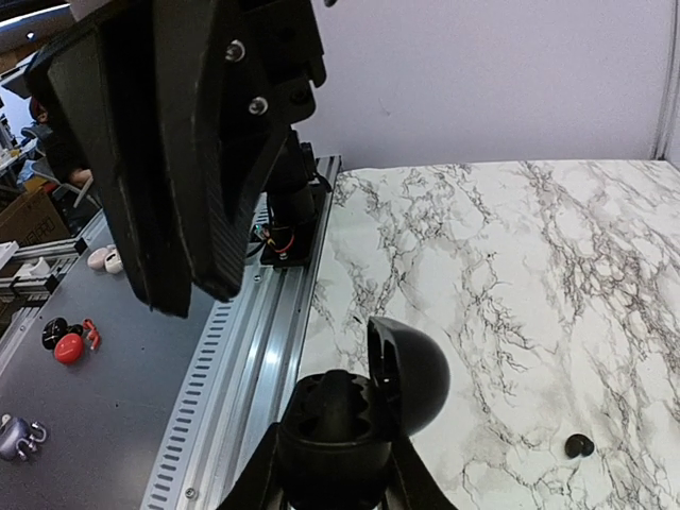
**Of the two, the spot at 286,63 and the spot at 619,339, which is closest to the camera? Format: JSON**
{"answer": "spot at 286,63"}

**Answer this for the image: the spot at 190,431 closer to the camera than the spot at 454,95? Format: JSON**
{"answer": true}

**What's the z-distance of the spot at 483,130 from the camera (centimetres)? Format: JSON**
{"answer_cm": 63.5}

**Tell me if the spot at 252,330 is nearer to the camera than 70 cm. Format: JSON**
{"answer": true}

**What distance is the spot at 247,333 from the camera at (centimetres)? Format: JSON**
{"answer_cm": 40.1}

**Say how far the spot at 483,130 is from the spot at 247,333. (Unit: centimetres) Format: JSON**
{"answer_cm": 55.7}

